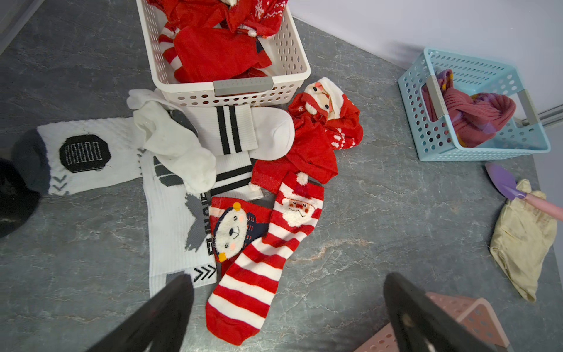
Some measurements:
<question>Fill the blank with right or left so the sentence is correct for the camera view: 'The gripper is not to the ___ of the white sock at (171, 141).'</question>
<answer>left</answer>
<question>The pink basket at (472, 312) should sit in the middle of the final image. Trimming is not allowed, only adding canvas: which side, right or left?</question>
<answer>right</answer>
